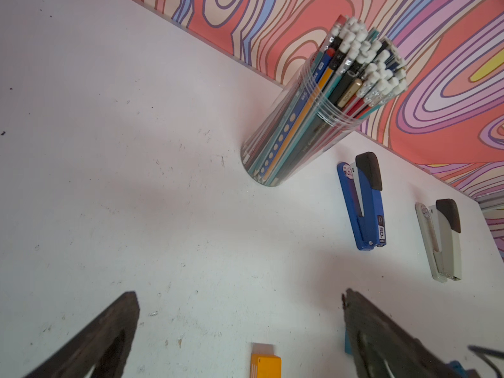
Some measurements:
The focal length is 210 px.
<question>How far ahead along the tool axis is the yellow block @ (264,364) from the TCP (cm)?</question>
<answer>5.1 centimeters from the fingertips.</answer>
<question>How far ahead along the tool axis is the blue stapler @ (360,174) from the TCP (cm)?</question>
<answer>26.7 centimeters from the fingertips.</answer>
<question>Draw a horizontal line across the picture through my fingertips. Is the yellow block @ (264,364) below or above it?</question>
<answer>The yellow block @ (264,364) appears below the fingertips in the picture.</answer>
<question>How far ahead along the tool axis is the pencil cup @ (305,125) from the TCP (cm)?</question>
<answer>15.7 centimeters from the fingertips.</answer>
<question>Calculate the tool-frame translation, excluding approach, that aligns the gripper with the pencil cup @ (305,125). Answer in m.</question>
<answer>Move the gripper 0.067 meters right and 0.039 meters up.</answer>
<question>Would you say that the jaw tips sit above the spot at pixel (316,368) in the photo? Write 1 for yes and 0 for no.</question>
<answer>1.</answer>
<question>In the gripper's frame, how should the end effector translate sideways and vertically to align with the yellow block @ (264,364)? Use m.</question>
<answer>Shift 0.025 meters right and 0.155 meters down.</answer>
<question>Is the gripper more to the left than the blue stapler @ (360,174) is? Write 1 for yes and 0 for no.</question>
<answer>1</answer>
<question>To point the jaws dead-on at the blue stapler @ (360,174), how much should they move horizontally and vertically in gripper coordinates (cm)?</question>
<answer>Move 20.5 centimeters right and 6.4 centimeters down.</answer>
